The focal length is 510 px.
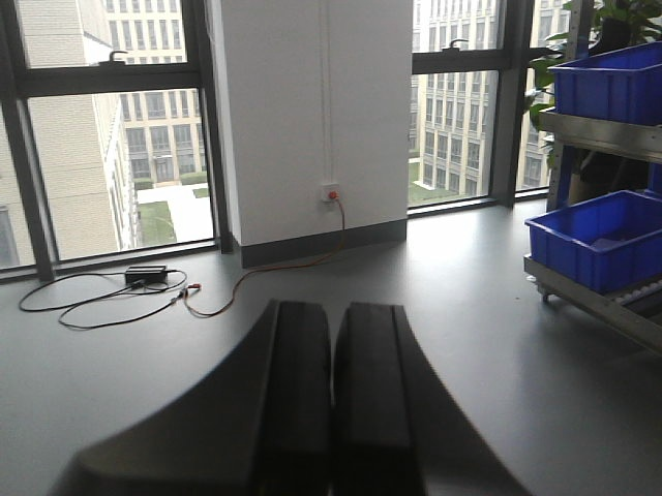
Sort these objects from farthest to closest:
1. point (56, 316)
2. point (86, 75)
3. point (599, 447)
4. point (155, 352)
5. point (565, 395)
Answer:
point (86, 75) → point (56, 316) → point (155, 352) → point (565, 395) → point (599, 447)

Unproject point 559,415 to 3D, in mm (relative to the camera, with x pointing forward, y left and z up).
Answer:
(1443, -669, -540)

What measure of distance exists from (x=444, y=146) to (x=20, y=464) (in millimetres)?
2539

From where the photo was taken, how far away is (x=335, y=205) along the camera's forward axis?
8.278 ft

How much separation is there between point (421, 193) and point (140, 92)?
5.478 ft

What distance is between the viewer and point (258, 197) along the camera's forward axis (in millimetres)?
2356

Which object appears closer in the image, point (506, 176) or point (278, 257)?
point (278, 257)

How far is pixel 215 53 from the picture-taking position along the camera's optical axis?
2.255 metres

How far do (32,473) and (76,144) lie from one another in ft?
4.871

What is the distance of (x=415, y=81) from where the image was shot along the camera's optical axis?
281.9 centimetres

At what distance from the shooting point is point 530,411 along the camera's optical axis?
1460 millimetres

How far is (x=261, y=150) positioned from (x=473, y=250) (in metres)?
1.162

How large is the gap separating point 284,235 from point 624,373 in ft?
4.809

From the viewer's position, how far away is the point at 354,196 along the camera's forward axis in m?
2.552

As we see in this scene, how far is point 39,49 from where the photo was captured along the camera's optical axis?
2.165 metres

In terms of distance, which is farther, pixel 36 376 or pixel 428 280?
pixel 428 280

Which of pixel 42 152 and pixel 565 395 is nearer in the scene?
pixel 565 395

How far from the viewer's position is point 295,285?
7.284 ft

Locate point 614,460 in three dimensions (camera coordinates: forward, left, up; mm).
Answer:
(1285, -738, -594)

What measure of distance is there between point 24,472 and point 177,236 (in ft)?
4.745

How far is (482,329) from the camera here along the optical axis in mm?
1860

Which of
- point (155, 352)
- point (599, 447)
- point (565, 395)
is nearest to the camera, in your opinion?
point (599, 447)

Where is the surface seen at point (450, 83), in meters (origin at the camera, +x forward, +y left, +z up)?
(2.914, -0.738, 0.807)
